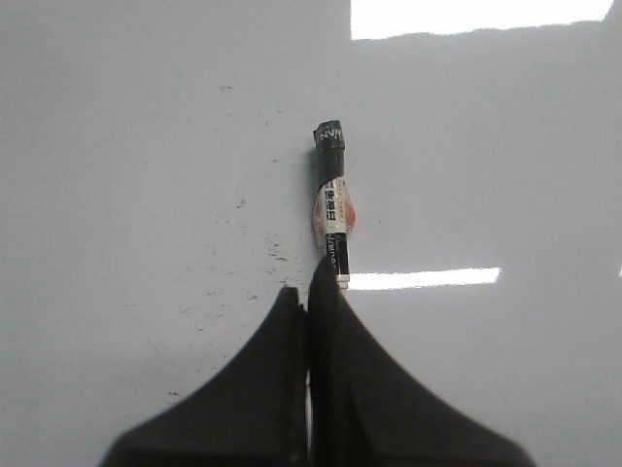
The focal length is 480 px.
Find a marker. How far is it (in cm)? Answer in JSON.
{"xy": [333, 211], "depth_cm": 31.9}
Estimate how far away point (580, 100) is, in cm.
36.2
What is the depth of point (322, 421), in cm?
9.1
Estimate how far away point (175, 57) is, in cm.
37.0
